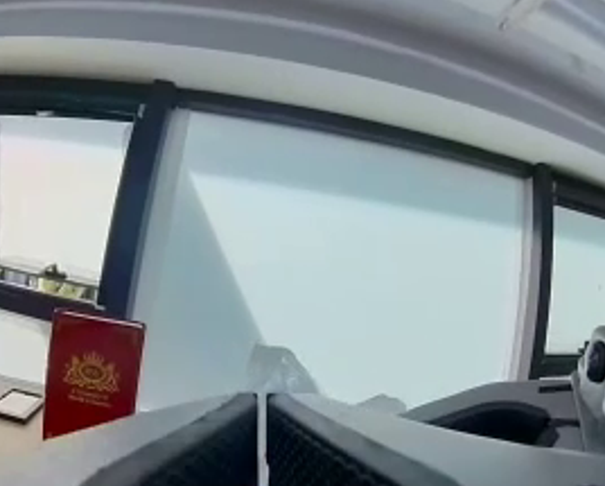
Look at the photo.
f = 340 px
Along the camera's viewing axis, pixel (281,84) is 42.4 inches out.
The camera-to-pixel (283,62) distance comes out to 37.0 inches.
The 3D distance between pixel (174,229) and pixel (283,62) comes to 26.7 inches.
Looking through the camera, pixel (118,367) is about 21.1 inches away.
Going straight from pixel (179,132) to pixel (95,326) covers 34.6 inches.
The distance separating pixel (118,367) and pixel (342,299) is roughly 33.6 inches.
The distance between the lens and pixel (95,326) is 20.9 inches.
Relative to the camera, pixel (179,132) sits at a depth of 46.8 inches.
